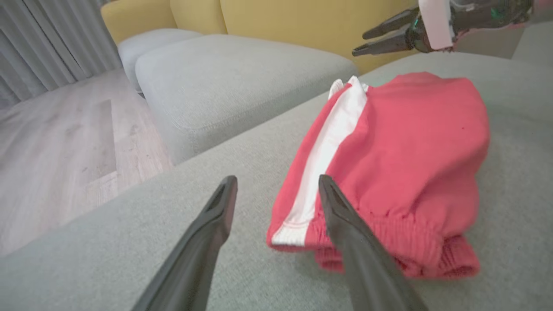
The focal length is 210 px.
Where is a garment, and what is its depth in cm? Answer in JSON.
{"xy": [396, 139], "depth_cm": 19.7}
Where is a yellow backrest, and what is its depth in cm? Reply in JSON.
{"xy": [319, 24], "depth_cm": 71.8}
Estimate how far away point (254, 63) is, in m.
0.602
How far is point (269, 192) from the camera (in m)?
0.210
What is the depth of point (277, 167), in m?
0.238
